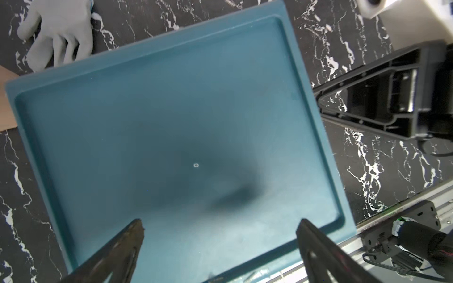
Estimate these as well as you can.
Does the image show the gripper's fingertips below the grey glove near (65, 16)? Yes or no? Yes
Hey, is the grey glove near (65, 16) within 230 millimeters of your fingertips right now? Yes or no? No
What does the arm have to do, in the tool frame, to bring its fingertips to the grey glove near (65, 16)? Left: 288 millimeters, then up: 145 millimeters, then forward: 293 millimeters
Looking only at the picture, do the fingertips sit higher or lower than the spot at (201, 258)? Higher
